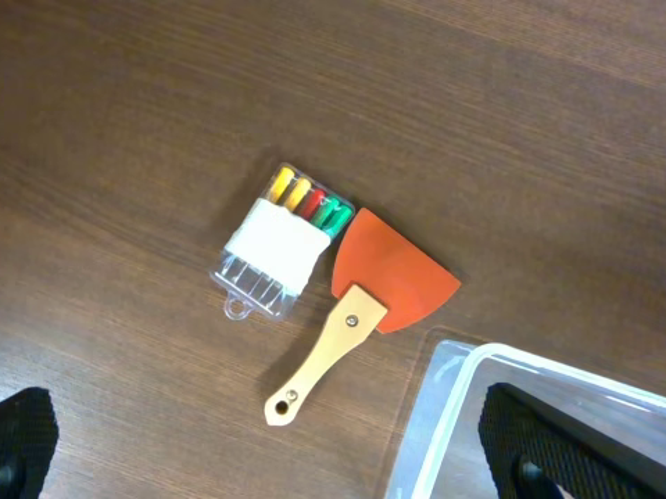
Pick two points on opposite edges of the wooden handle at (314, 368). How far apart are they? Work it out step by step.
True size ≈ 12.9 cm
Edges: (270, 425), (370, 297)
Apparent size = √((370 − 270)² + (425 − 297)²) = 162 px
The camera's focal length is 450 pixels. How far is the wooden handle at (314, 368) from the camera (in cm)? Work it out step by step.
Distance from the camera = focal length × true size ÷ apparent size = 450 × 12.9 ÷ 162 = 35.8 cm
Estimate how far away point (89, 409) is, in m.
0.381
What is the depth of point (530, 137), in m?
0.371
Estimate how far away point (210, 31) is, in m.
0.393
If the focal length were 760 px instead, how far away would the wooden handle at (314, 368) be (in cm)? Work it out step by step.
Distance from the camera = focal length × true size ÷ apparent size = 760 × 12.9 ÷ 162 = 60.5 cm
